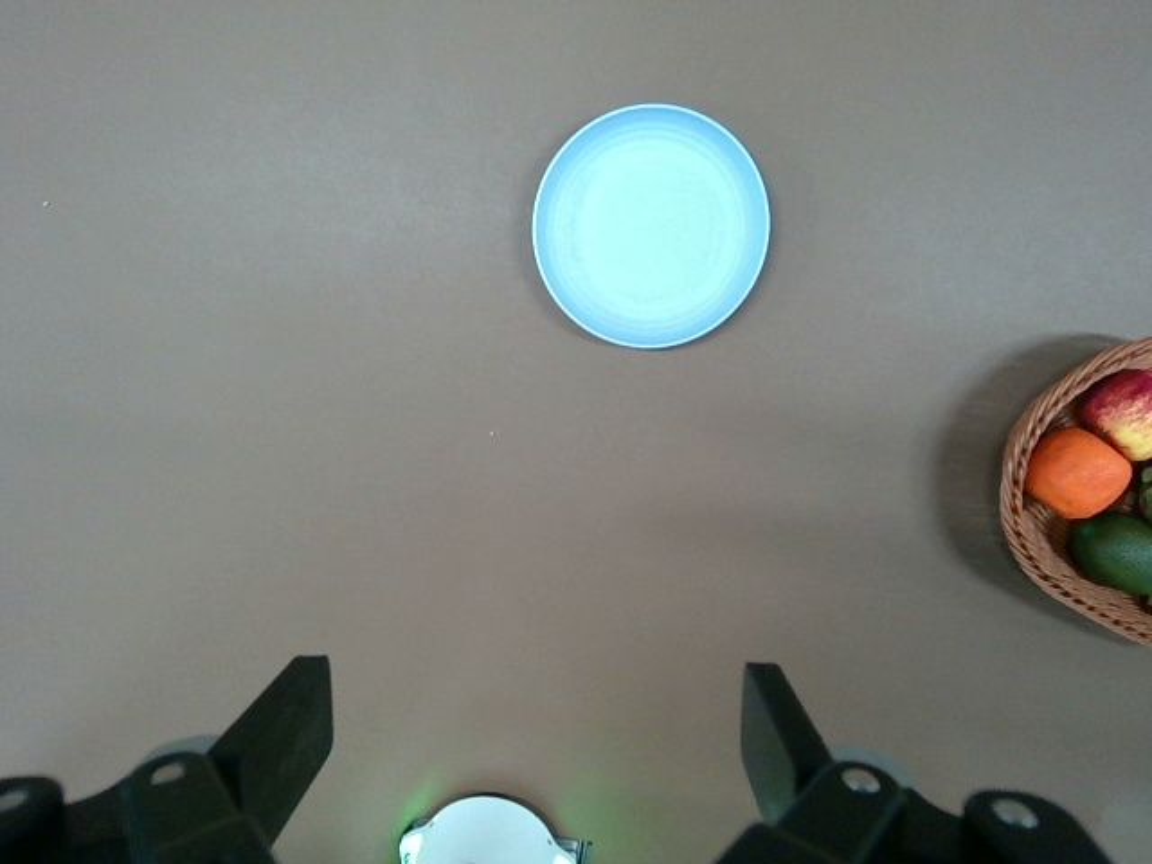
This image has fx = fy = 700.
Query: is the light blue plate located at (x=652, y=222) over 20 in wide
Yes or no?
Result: No
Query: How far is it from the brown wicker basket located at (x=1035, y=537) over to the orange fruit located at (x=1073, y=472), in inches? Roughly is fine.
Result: Approx. 3 in
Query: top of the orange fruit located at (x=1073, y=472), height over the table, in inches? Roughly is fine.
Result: Approx. 3 in
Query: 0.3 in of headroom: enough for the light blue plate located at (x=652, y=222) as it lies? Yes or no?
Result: No
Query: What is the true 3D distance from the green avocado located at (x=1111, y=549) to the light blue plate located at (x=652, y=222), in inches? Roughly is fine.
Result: Approx. 19 in
